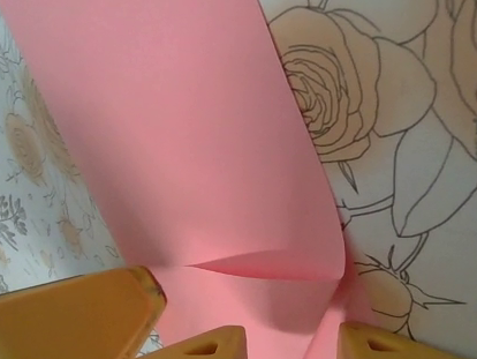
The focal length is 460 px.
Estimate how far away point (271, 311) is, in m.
0.107
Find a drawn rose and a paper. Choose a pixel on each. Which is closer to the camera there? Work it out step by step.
Drawn rose: at (21, 136), depth ≈ 17.4 cm
Paper: at (195, 158), depth ≈ 10.3 cm
Depths: 10.3 < 17.4
Answer: paper
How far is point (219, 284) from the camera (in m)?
0.118
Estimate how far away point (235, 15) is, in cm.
7.9
